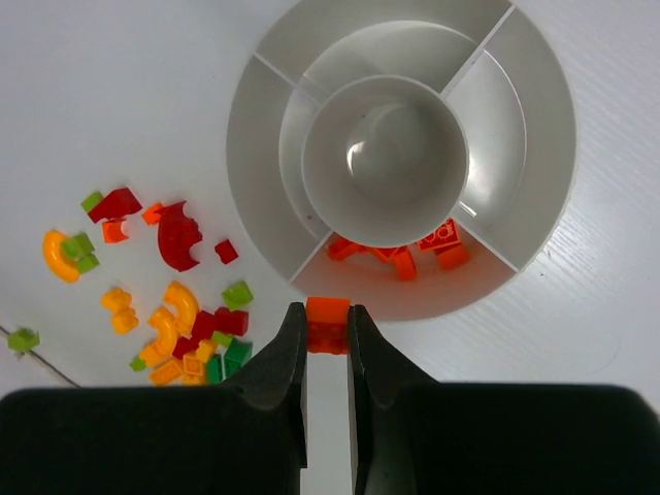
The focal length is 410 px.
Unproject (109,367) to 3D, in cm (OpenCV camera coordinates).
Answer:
(-19.9, 10.1, 35.1)

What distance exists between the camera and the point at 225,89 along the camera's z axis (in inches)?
10.57

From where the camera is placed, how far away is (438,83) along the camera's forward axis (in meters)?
0.224

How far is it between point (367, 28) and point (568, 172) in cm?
13.3

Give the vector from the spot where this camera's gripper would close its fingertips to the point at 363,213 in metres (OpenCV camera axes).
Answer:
(0.014, -0.038, 0.025)

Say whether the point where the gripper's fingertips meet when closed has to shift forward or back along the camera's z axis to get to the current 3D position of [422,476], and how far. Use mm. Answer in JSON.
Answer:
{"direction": "back", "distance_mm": 104}

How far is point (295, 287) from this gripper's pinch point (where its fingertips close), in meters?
0.045

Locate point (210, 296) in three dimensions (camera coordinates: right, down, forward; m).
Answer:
(-0.098, 0.034, 0.313)

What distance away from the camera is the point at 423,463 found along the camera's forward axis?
0.147 ft

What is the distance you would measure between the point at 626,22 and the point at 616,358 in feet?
0.666

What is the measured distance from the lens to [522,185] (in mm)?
185

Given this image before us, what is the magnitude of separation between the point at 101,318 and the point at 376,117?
0.280m

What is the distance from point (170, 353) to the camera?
1.072 feet

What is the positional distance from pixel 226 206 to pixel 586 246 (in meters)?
0.240

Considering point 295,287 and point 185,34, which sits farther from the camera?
point 185,34

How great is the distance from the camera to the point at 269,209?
0.215 metres

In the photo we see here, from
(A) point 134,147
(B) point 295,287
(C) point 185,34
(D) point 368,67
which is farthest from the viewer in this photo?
(A) point 134,147

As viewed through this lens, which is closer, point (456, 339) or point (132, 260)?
point (456, 339)

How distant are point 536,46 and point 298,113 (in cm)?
13.9

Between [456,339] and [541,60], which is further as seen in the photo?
[456,339]

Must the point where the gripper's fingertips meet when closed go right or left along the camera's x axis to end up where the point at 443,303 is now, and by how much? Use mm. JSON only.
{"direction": "right", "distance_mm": 53}

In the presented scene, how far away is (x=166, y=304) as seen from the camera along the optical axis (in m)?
0.323

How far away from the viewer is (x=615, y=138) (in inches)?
9.15

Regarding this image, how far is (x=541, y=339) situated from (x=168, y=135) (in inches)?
11.58

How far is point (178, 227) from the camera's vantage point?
287 mm

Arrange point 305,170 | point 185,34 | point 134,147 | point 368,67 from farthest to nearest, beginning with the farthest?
point 134,147, point 185,34, point 368,67, point 305,170

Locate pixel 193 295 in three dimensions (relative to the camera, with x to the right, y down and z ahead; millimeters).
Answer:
(-112, 34, 316)
